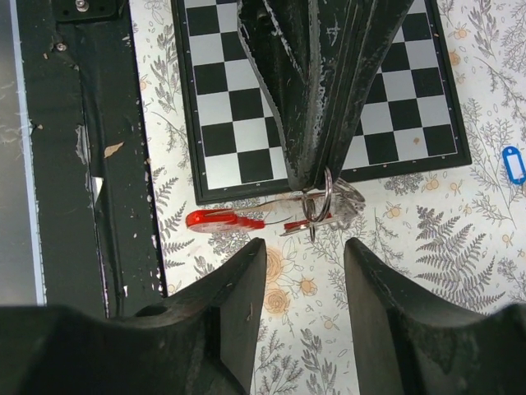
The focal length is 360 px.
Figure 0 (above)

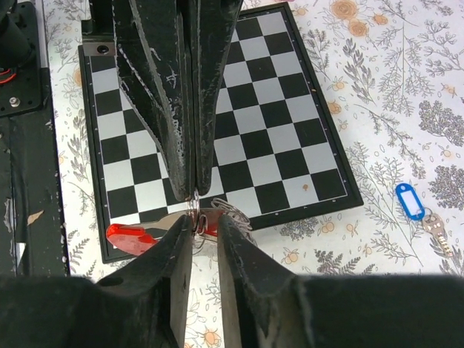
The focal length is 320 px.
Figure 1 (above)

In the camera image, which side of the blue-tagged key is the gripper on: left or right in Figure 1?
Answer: Left.
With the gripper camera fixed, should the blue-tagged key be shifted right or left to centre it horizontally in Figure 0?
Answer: Left.
